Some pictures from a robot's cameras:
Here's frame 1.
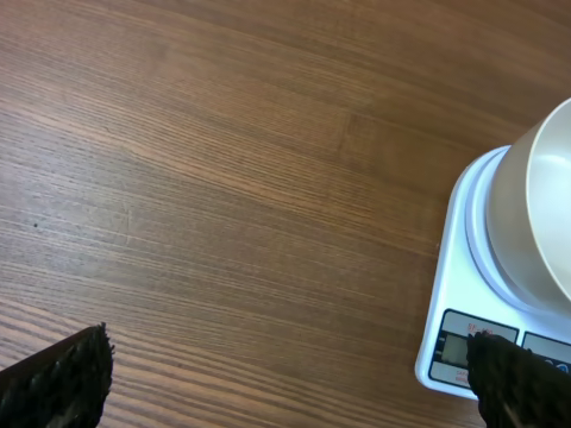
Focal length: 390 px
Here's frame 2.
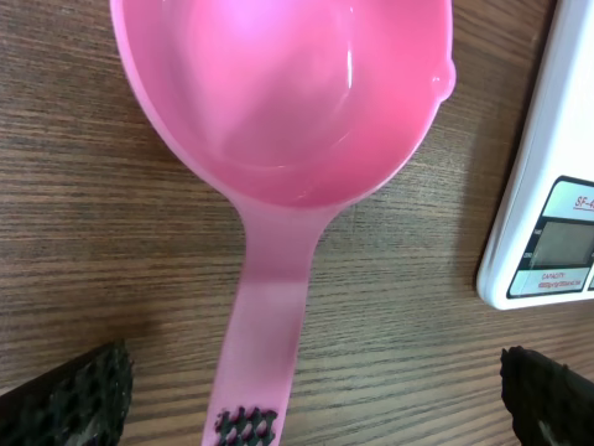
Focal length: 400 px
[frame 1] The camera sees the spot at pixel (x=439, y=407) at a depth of 29.7 centimetres.
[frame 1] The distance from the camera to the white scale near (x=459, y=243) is 30.1 centimetres.
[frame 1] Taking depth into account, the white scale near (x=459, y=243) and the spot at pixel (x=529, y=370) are 24.4 centimetres apart.
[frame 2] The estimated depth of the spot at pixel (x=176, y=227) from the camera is 11.1 centimetres.
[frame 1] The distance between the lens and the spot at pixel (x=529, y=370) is 7.4 centimetres.
